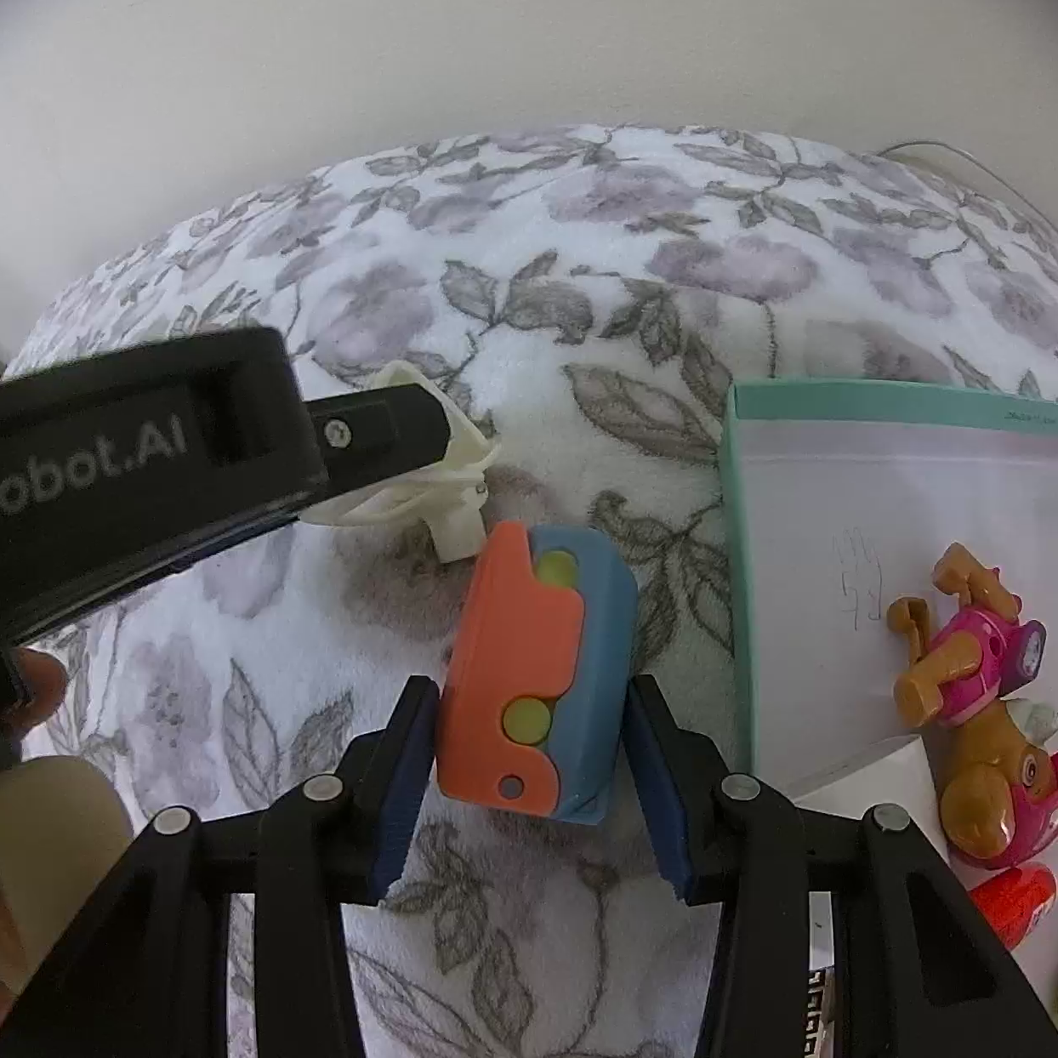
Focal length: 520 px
Not the length, the width: how wide is the orange-and-blue toy? Give it in millimetres. Use a full sentence.
Answer:
Side to side, the width of the orange-and-blue toy is about 40 millimeters.
Work out how far the toy dog seen at <957, 660> is from the camera's viewpoint. Give it in millimetres. Use a full sentence.
Answer:
The toy dog seen at <957, 660> sits 85 millimeters from the camera.
